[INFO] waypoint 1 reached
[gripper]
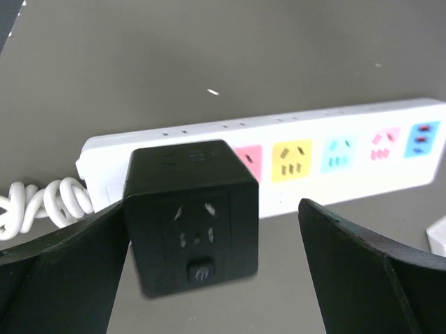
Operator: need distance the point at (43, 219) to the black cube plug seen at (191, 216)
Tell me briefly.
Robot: approx 14.4 cm
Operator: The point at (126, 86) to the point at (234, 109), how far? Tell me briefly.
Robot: 8.0 cm or so.
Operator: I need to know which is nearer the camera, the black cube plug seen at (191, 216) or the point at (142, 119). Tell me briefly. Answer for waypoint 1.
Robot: The black cube plug seen at (191, 216) is nearer the lens.
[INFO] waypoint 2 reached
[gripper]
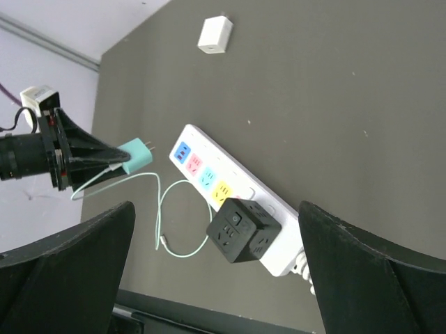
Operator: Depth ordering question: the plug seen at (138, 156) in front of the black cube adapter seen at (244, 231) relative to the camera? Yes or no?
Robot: No
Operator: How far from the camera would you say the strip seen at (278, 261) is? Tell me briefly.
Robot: About 34.8 cm from the camera.
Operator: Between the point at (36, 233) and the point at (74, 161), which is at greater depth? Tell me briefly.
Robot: It would be the point at (36, 233).
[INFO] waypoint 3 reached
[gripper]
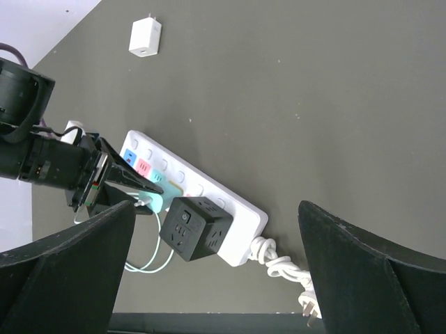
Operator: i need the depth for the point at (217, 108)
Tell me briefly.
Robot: Its depth is about 43.1 cm.
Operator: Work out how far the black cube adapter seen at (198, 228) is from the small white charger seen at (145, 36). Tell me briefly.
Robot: Looks like 38.4 cm.
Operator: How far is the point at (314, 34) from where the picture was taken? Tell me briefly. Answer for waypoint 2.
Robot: Its depth is about 41.2 cm.
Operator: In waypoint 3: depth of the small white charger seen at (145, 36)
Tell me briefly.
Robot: The small white charger seen at (145, 36) sits about 50.3 cm away.
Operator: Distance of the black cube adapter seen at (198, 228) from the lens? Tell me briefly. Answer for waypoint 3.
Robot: It's roughly 31.7 cm from the lens.
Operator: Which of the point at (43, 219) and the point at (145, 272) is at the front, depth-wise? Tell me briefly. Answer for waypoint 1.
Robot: It looks like the point at (145, 272) is nearer.
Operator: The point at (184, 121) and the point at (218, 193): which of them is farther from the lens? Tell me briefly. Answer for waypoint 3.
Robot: The point at (184, 121) is the farther one.
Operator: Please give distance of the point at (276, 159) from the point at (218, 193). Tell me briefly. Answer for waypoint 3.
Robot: Around 9.2 cm.
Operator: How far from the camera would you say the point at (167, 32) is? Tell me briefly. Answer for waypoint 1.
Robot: 17.7 cm, roughly.
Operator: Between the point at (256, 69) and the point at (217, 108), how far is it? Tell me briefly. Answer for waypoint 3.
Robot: Around 8.4 cm.
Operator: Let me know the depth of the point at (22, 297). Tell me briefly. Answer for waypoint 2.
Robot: I'd say 6.6 cm.
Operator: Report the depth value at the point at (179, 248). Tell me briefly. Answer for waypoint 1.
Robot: That's 14.1 cm.
